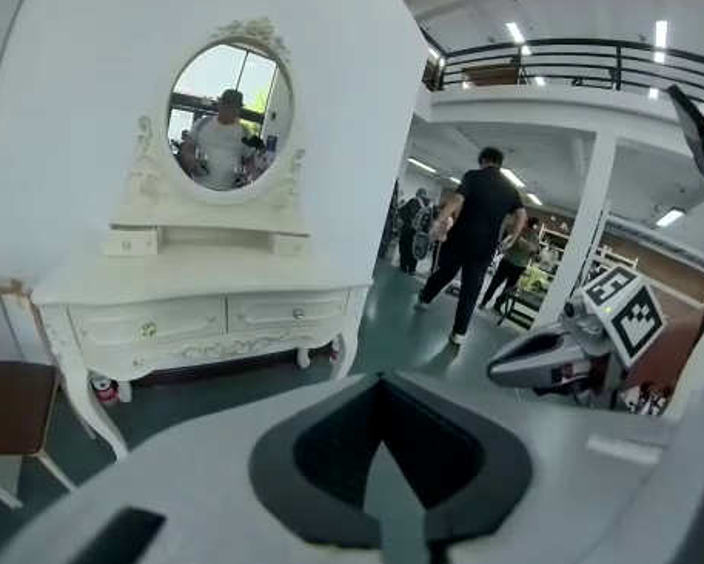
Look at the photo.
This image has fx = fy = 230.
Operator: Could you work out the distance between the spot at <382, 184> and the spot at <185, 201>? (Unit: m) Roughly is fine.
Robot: 1.05 m
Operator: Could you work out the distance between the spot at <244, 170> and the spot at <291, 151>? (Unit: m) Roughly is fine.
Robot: 0.22 m
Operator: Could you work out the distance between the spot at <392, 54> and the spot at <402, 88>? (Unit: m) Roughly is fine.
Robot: 0.21 m
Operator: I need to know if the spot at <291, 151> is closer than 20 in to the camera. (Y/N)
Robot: N
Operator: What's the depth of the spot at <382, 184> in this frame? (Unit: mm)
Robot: 1338 mm
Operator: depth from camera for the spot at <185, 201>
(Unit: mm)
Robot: 763 mm
